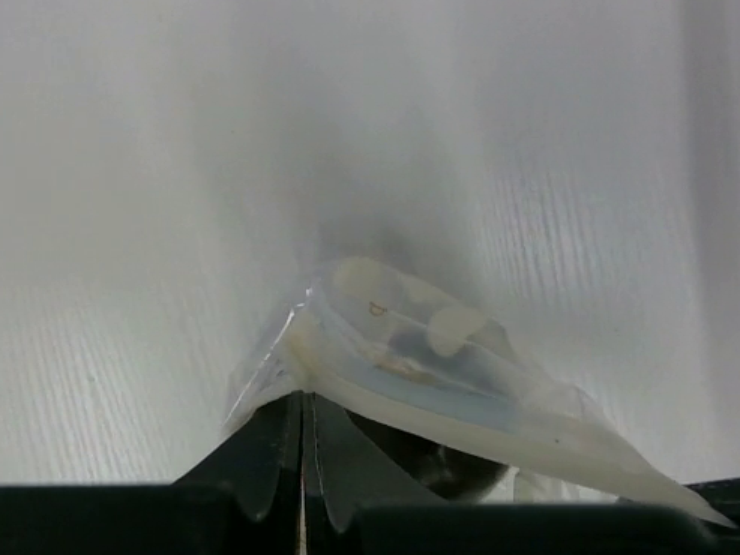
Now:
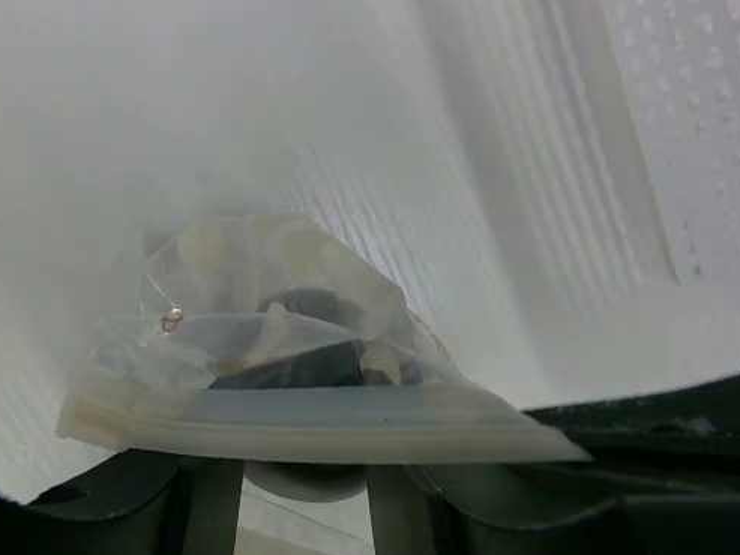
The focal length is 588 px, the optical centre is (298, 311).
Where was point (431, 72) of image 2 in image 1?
[685, 165]
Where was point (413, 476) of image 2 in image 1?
on the gripper
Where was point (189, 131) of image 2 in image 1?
[442, 185]
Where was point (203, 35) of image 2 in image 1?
[474, 103]
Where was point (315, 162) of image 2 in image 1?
[547, 232]
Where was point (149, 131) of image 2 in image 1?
[408, 180]
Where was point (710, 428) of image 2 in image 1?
on the gripper
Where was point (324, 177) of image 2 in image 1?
[552, 246]
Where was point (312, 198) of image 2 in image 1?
[536, 263]
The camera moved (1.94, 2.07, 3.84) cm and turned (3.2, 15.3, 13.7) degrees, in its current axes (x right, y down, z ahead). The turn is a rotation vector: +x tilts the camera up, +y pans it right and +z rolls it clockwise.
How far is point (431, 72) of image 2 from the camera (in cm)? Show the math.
In image 1: (685, 165)
Lens distortion: small
With the camera's turn undone = (685, 165) rotated by (-3.2, -15.3, -13.7) degrees = (453, 155)
Shift in y = 155 - 72 = 83 px
Pixels from centre = 155 - 311 = -156 px
Depth = (focal length × move down - pixels from centre × move ahead) / shift = (588 × 2.07 - (-156) × 3.84) / 83 = (1217.16 - (-599.04)) / 83 = 1816.2 / 83 = 21.9 cm
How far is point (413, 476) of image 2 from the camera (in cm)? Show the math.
In image 1: it moves with the camera, so can't triangulate
Depth by eye ≈ 8.3 cm
